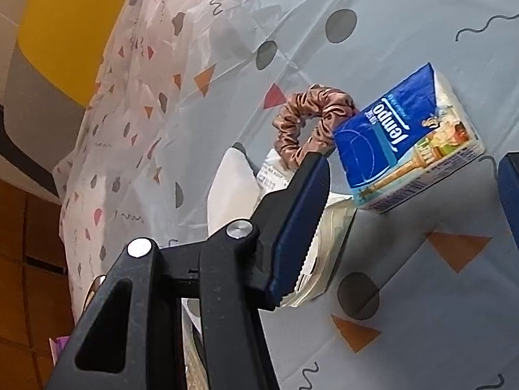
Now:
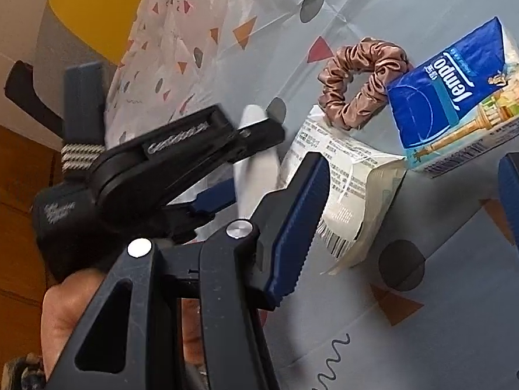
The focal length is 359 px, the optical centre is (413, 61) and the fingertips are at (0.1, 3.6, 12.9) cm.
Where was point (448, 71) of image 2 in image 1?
[386, 116]
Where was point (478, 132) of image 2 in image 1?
[415, 171]
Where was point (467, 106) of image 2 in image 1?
[404, 147]
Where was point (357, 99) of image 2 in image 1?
[308, 143]
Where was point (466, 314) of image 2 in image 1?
[421, 339]
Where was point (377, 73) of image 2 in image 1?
[324, 119]
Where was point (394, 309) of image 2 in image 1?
[355, 337]
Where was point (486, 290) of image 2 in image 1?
[437, 316]
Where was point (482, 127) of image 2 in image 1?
[418, 167]
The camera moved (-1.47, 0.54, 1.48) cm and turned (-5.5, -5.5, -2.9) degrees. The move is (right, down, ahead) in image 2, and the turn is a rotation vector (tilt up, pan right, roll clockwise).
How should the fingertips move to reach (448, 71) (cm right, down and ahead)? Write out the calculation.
Same point in image 1: (386, 116)
Lens distortion: small
Corrected for the turn = (386, 116) rotated by (5.5, 5.5, 2.9) degrees = (419, 80)
Disparity in x = 419 - 448 = -29 px
Pixels from centre = 419 - 413 = 6 px
Depth = (focal length * move right - pixels from centre * move ahead) / disparity = (359 * (-1.47) - 6 * 1.48) / (-29) = (-527.73 - 8.88) / (-29) = -536.61 / (-29) = 18.5 cm
Right of the camera = (x - centre x) * depth / focal length = (448 - 413) * 18.5 / 359 = 1.8 cm
Down from the camera = (y - centre y) * depth / focal length = (71 - 61) * 18.5 / 359 = 0.5 cm
From the fingertips = (right, down, depth) - fingertips = (1.8, 0.5, 18.5) - (0.1, 3.6, 12.9) = (1.7, -3.1, 5.6) cm
Would closing now pinch that exact spot? no
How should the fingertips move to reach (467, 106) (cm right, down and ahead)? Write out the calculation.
Same point in image 1: (404, 147)
Lens distortion: small
Corrected for the turn = (404, 147) rotated by (5.5, 5.5, 2.9) degrees = (435, 112)
Disparity in x = 435 - 467 = -32 px
Pixels from centre = 435 - 413 = 22 px
Depth = (focal length * move right - pixels from centre * move ahead) / disparity = (359 * (-1.47) - 22 * 1.48) / (-32) = (-527.73 - 32.56) / (-32) = -560.29 / (-32) = 17.5 cm
Right of the camera = (x - centre x) * depth / focal length = (467 - 413) * 17.5 / 359 = 2.6 cm
Down from the camera = (y - centre y) * depth / focal length = (106 - 61) * 17.5 / 359 = 2.2 cm
From the fingertips = (right, down, depth) - fingertips = (2.6, 2.2, 17.5) - (0.1, 3.6, 12.9) = (2.5, -1.4, 4.6) cm
Would closing now pinch that exact spot? no
